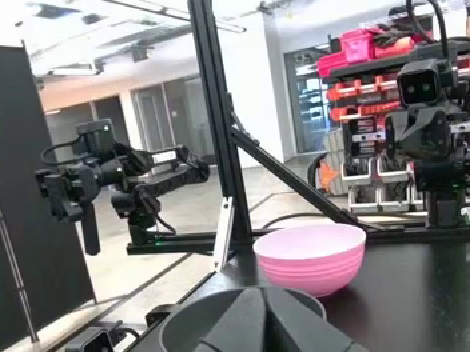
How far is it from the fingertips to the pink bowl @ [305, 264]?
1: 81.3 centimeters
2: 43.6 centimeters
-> 2
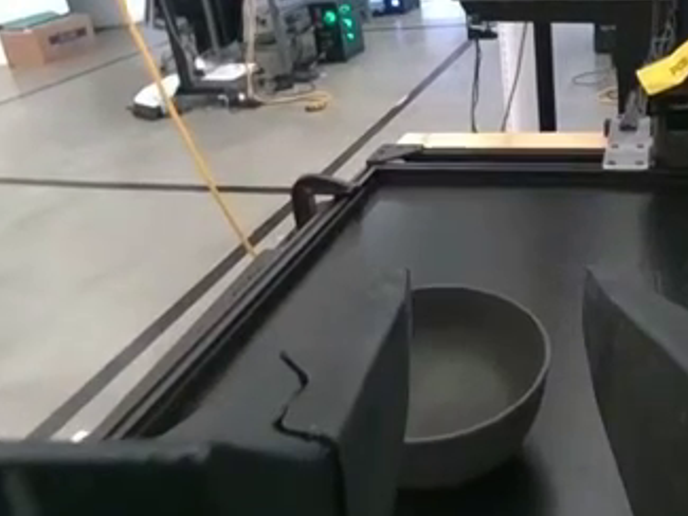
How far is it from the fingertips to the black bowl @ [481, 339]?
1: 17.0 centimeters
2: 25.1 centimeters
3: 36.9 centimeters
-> 3
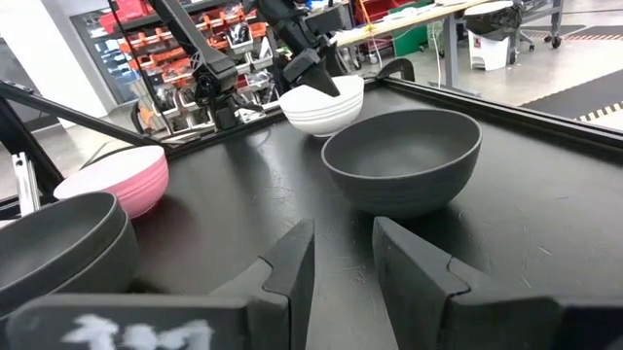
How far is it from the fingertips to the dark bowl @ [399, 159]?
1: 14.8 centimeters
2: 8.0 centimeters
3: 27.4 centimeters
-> 3
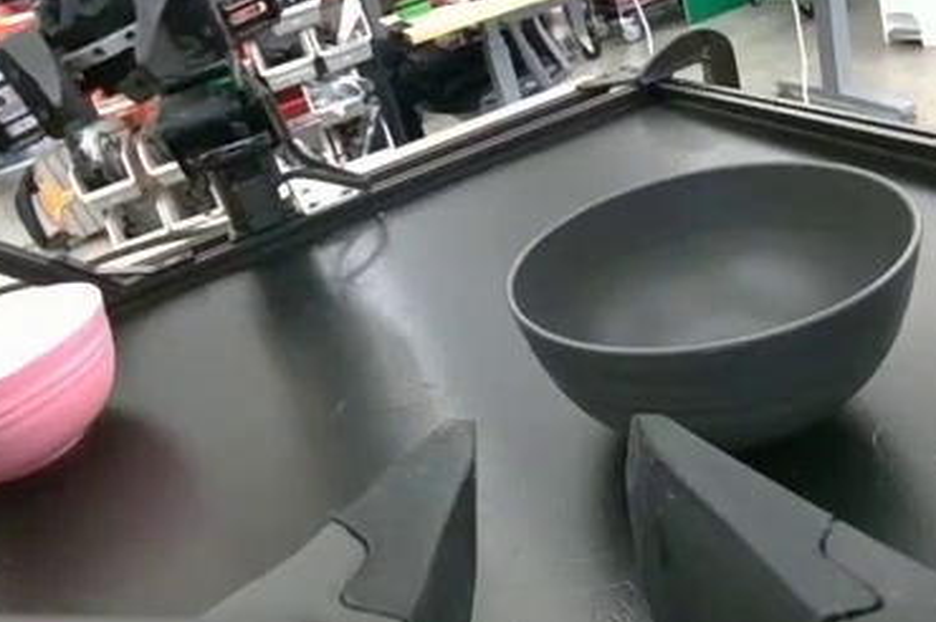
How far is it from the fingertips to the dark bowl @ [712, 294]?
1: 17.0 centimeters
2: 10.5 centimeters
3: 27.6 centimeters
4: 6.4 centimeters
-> 3
